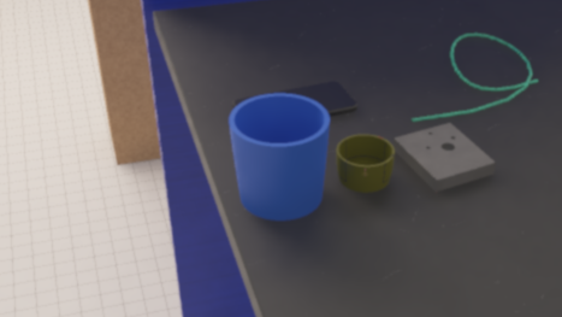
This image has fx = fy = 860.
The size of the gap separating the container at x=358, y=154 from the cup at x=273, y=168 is 18 mm.
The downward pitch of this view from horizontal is 34°.
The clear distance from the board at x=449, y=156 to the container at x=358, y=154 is 26 mm.
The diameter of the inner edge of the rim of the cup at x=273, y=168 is 89 mm.
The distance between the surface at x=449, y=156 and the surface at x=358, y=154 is 102 mm.
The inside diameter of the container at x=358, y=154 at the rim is 58 mm.
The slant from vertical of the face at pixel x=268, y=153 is 3°.
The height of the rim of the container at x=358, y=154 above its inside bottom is 32 mm.
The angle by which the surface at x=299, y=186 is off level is 86°.
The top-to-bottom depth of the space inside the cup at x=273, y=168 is 90 mm.
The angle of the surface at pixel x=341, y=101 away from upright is 89°.
